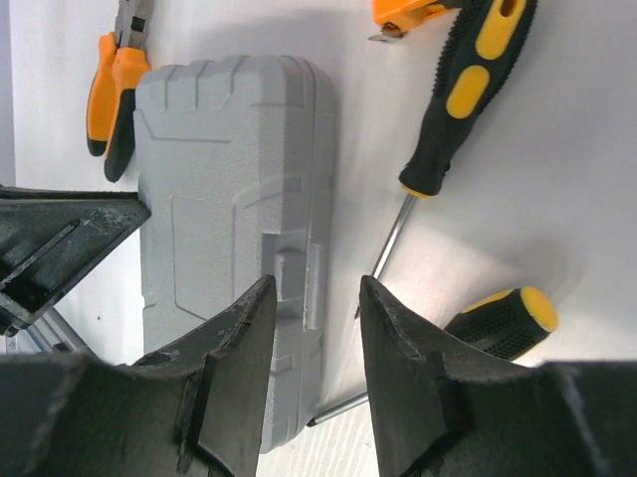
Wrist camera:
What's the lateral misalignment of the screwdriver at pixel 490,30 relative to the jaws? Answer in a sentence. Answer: Seen from the wrist camera, the screwdriver at pixel 490,30 is offset from the fingertips by 5.8 centimetres right.
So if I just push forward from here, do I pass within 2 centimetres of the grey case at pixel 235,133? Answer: no
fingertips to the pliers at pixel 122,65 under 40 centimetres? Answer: yes
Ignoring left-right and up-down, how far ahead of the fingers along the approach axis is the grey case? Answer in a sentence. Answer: Along the tool axis, the grey case sits beyond the tool tip by 6.4 centimetres.
